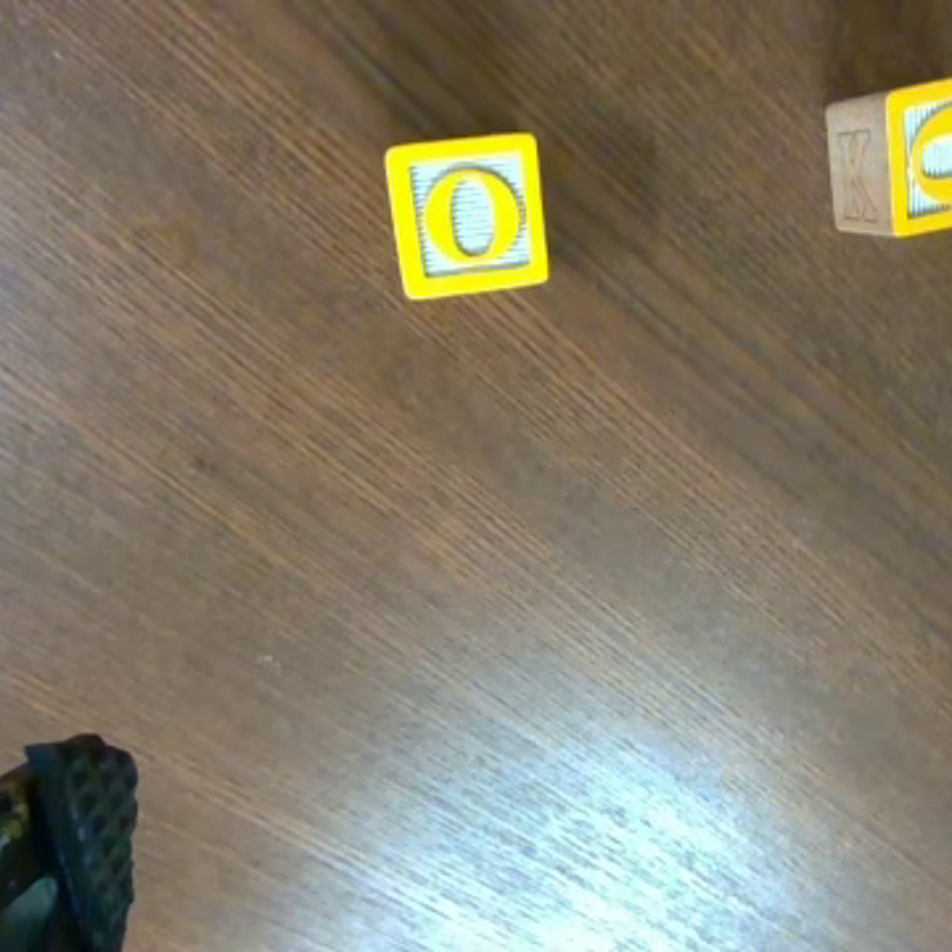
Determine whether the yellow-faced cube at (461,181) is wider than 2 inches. No
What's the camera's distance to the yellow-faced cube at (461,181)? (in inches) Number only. 6.8
